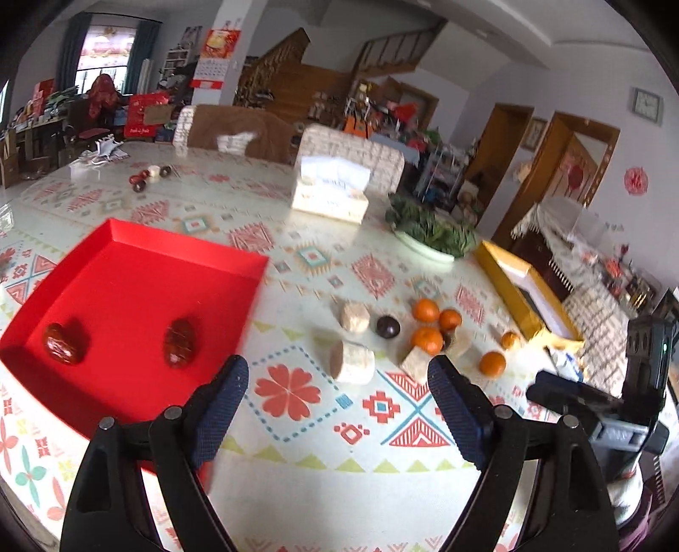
Input: What's the distance to point (x=540, y=146) from the camera position in m? Number only.
Output: 1.884
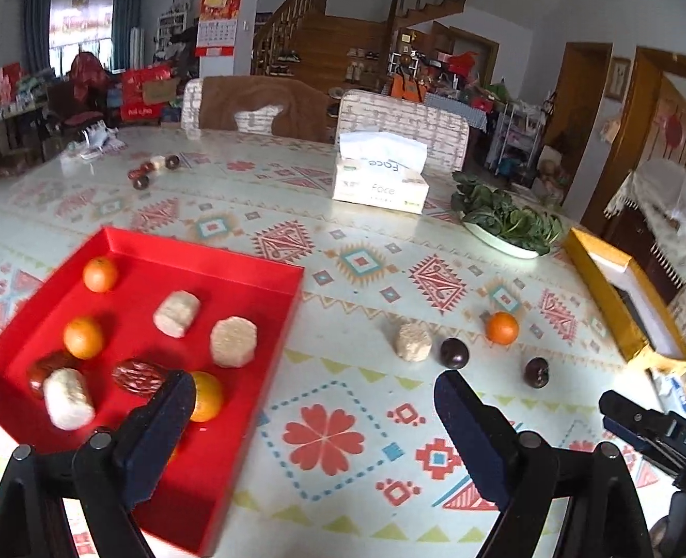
Input: What's the distance to point (x=135, y=48) from the camera position in m? Number only.
Output: 4.004
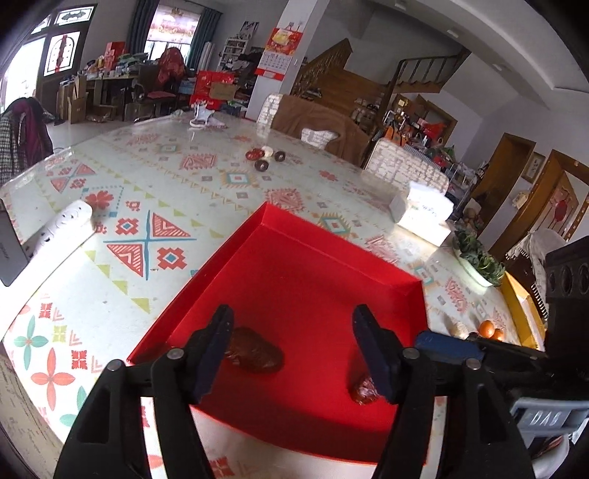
Input: What's the distance to point (x=364, y=255) from the camera position in m? Number only.
Output: 0.272
